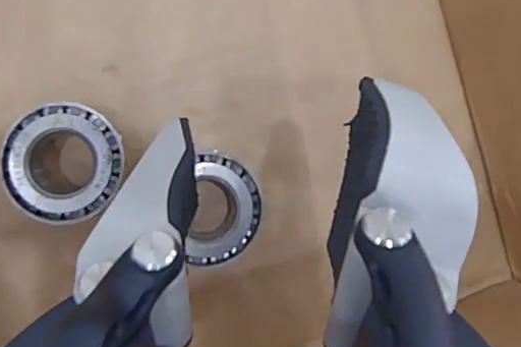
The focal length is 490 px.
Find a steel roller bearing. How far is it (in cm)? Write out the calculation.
Pixel: (38, 187)
Edge pixels: (0, 162), (123, 162)
Span in pixels = 123 − 0 = 123 px
Physical span ≈ 3.7 cm
Distance = focal length × physical span / span in pixels = 490 × 3.7 / 123 = 14.7 cm
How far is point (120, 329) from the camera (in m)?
0.075
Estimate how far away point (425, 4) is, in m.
0.180
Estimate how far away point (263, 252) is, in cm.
17.1
